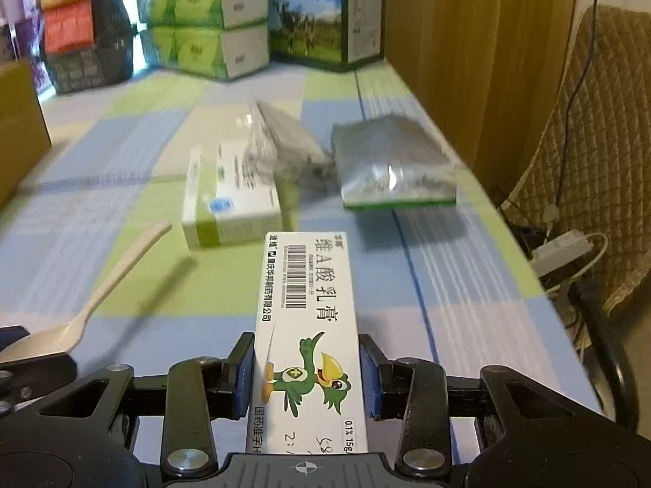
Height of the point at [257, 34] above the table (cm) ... 6.6
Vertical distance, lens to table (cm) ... 18.9
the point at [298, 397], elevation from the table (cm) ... 8.0
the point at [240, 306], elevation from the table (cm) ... 0.0
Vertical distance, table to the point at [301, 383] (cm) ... 8.0
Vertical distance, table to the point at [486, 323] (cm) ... 0.0
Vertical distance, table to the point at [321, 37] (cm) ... 5.8
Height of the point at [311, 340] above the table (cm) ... 8.0
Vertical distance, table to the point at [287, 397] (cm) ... 8.0
